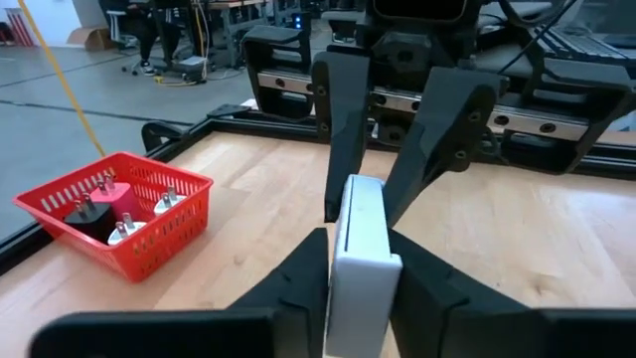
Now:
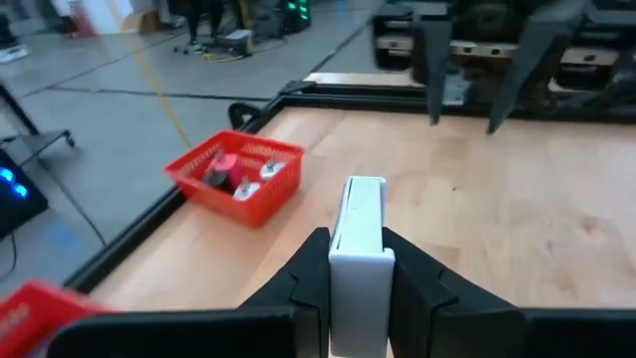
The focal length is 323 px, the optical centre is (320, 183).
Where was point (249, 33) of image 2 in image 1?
[205, 60]
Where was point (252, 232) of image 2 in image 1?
[130, 286]
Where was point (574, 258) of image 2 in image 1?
hidden
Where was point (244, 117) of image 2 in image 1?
[161, 140]
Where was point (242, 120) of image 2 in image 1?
[158, 143]
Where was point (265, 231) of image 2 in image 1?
[148, 285]
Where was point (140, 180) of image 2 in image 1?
hidden
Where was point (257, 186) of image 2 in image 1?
[140, 226]
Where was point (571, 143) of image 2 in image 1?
[515, 189]
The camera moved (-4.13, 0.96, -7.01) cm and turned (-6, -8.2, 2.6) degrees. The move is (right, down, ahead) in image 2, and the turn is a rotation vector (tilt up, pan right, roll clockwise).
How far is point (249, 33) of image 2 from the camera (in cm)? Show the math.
Same point in image 1: (205, 60)
Lens distortion: small
With the camera's turn undone = (205, 60) rotated by (6, 8.2, -2.6) degrees = (245, 30)
Disparity in x = 245 − 249 = -4 px, too small to triangulate
Depth by eye ≈ 417.1 cm
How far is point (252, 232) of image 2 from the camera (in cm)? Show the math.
Same point in image 1: (130, 286)
Lens distortion: small
With the camera's turn undone = (130, 286) rotated by (6, 8.2, -2.6) degrees = (195, 251)
Disparity in x = 195 − 252 = -57 px
Pixels from centre = 195 − 320 = -125 px
Depth = (focal length × move right − pixels from centre × move ahead) ÷ disparity = (323 × (-4.13) − (-125) × (-7.01)) ÷ (-57) = (-1333.99 − 876.25) ÷ (-57) = -2210.24 ÷ (-57) = 38.8 cm
